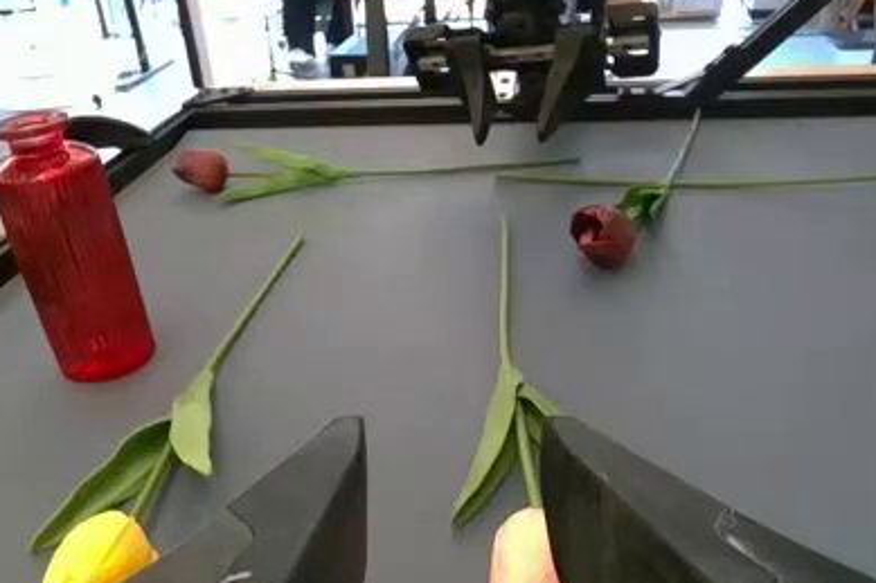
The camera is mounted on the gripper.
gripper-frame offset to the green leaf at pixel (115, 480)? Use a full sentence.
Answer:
The move is 125 mm to the left, 111 mm down and 170 mm forward.
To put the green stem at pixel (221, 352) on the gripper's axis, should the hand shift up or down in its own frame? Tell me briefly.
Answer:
Shift down.
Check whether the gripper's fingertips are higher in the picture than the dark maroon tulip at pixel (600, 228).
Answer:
No.
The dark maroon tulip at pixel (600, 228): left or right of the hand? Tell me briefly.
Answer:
Should be right.
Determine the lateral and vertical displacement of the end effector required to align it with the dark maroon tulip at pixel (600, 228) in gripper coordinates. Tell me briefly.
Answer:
You'd move 115 mm to the right and 37 mm down.
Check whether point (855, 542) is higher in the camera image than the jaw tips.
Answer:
No.
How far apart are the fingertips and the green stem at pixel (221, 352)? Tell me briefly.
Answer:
The gap is 305 mm.
